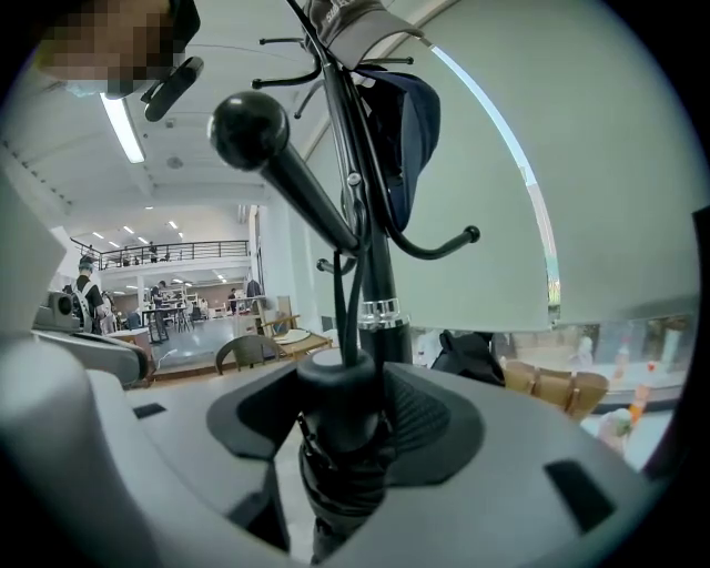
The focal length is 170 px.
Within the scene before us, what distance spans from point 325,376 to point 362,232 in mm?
109

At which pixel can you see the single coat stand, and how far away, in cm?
(377, 276), 14.4 cm

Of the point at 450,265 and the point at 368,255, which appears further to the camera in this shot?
the point at 450,265

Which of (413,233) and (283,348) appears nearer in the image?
(413,233)

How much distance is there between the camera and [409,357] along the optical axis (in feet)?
0.477

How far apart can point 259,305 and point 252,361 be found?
1400 millimetres

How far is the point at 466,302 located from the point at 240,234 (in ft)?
16.064

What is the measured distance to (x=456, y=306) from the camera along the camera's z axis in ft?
2.137

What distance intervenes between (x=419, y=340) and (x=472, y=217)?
92.5cm

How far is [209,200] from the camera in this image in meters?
2.029

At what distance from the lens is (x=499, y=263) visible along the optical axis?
1.633 feet

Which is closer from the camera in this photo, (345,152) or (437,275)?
(345,152)

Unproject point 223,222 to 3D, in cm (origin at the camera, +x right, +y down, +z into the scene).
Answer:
(-324.3, -162.0, 368.9)

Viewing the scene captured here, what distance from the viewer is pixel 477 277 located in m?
0.572

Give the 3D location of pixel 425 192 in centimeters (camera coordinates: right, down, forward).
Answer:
(37.2, -43.8, 70.3)

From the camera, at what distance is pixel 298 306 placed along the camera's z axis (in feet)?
5.527

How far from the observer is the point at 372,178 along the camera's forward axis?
0.140 metres

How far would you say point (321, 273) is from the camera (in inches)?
63.70
